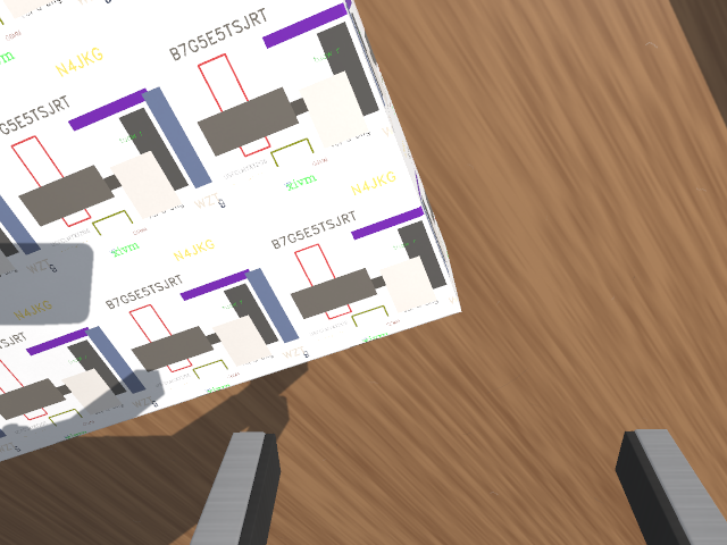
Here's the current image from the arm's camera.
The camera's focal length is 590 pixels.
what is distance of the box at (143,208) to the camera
~17.1 cm

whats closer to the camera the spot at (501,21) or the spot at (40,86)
The spot at (40,86)

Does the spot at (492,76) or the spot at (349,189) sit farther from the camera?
The spot at (492,76)

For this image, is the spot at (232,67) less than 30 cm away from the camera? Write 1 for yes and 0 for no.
1

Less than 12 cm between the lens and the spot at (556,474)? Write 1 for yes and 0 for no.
0

